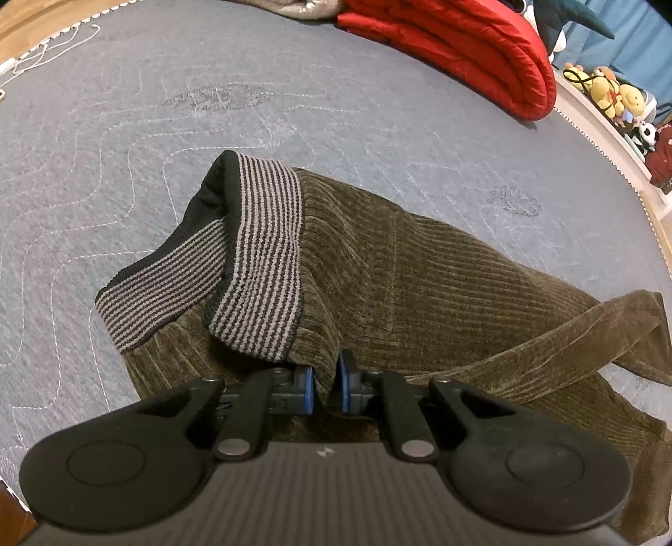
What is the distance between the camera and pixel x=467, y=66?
567mm
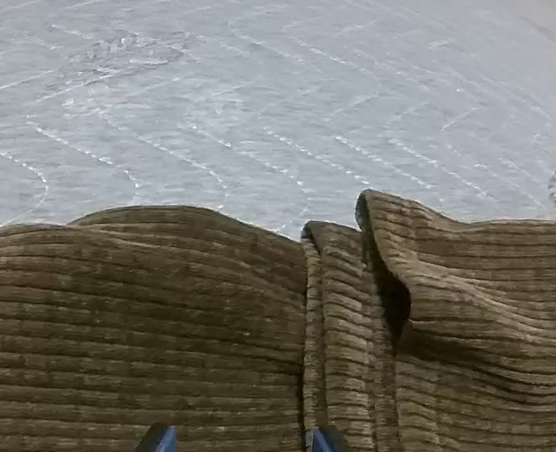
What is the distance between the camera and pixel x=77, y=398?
182mm
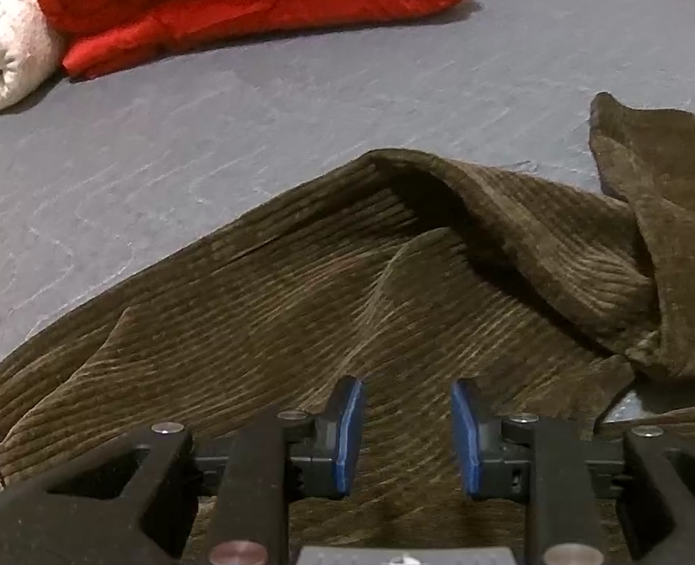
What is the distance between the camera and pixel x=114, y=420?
286mm
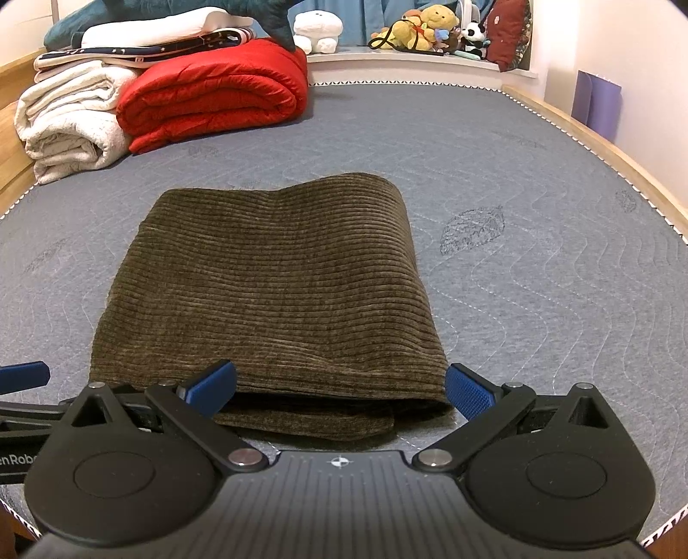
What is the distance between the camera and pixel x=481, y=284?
327mm
